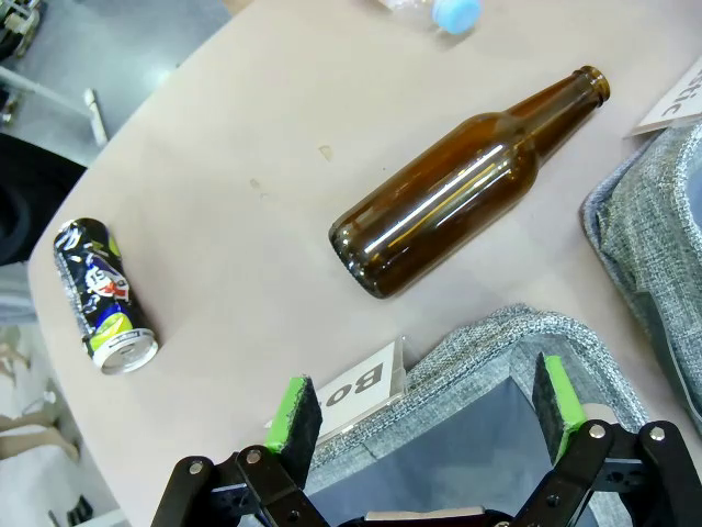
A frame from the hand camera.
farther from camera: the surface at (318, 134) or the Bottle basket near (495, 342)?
surface at (318, 134)
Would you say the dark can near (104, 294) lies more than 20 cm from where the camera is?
yes
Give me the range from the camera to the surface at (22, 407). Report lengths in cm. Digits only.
154.9
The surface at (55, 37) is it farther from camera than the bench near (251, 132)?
yes
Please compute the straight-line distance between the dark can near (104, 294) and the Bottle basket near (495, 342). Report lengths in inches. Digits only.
10.9
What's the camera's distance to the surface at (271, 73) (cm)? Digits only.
29.2
